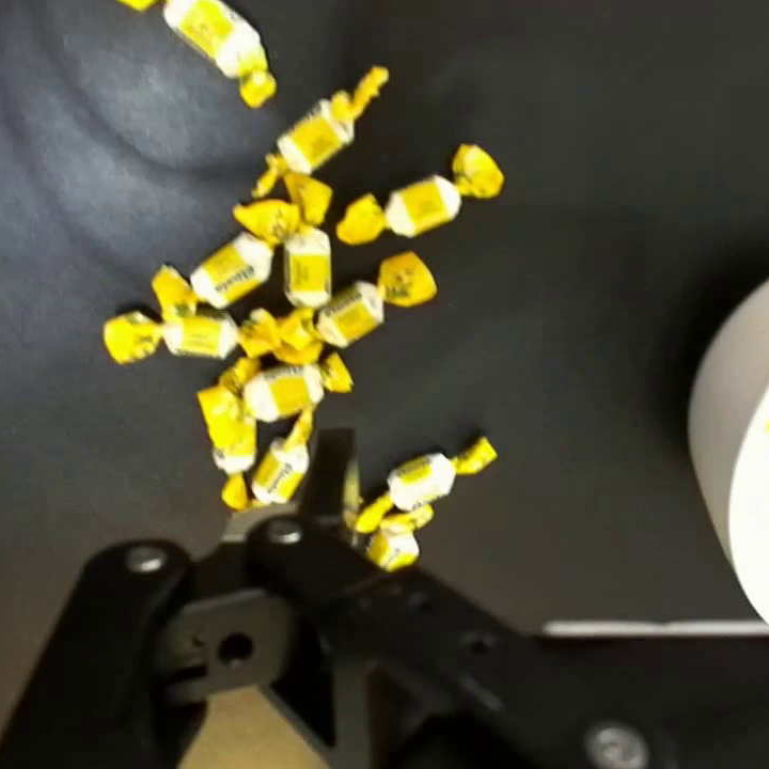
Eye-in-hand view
(1) Cropping away the lower part of the picture bit by bit, which of the yellow-wrapped candy near (320,135) or the yellow-and-white candy near (231,273) is the last to remain?
Solution: the yellow-wrapped candy
(2) If a crop mistakenly cut the yellow-and-white candy near (231,273) out of the photo, which half was removed, right or left?
Solution: left
